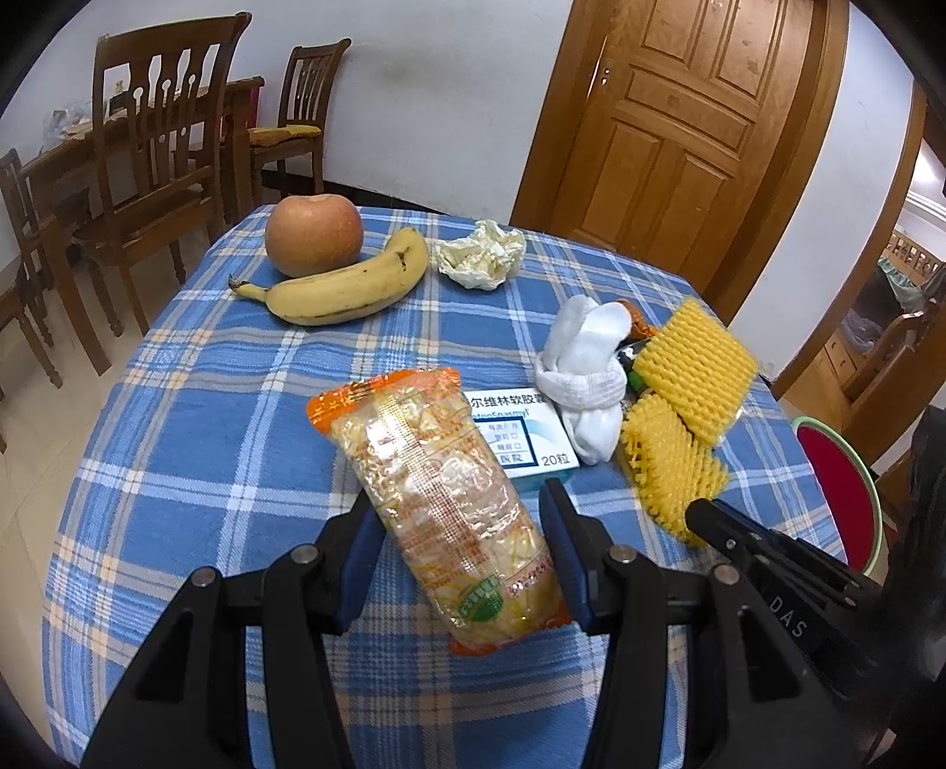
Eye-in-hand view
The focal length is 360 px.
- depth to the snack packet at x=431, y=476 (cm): 10
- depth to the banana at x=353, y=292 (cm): 20
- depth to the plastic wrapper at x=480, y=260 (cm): 26
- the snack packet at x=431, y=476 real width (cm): 4
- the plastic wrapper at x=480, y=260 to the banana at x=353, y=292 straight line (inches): 4
